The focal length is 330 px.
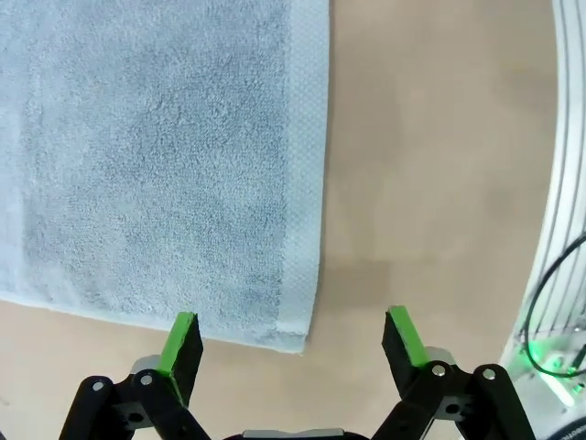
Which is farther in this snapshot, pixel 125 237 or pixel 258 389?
pixel 258 389

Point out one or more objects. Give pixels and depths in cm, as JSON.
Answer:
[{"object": "towel", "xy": [156, 156], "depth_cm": 15.2}]

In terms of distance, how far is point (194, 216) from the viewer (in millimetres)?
161

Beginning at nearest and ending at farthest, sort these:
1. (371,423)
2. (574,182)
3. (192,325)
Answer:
(192,325)
(371,423)
(574,182)

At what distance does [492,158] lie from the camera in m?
0.144

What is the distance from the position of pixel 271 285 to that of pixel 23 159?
0.173m

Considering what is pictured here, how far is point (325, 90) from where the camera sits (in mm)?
140

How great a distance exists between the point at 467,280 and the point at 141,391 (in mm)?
165

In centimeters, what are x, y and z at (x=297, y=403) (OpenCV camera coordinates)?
(0.4, 11.7, 20.0)

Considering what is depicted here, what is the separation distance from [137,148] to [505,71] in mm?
190

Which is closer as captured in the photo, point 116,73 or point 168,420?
point 168,420

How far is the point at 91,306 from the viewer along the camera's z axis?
0.605 ft

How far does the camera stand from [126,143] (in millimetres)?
151

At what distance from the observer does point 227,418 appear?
209 millimetres

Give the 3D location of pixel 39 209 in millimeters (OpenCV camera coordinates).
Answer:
(-157, -11, 165)

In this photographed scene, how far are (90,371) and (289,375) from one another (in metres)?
0.156

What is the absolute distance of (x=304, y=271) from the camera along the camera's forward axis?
16.8cm

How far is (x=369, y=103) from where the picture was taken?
0.460 ft
